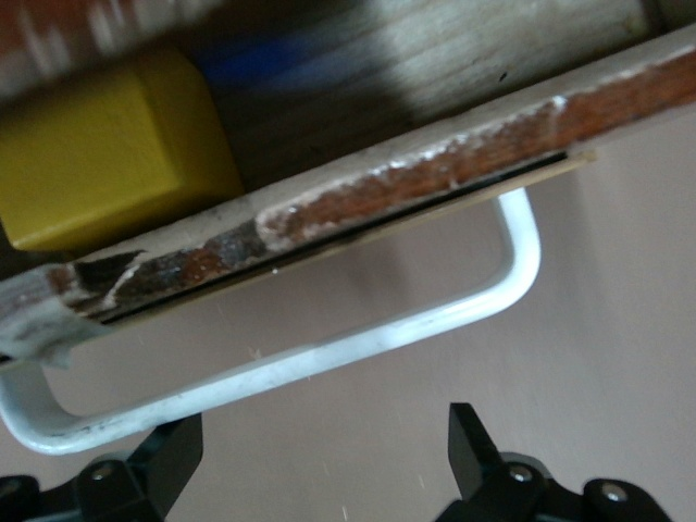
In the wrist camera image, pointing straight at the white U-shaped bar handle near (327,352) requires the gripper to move up.
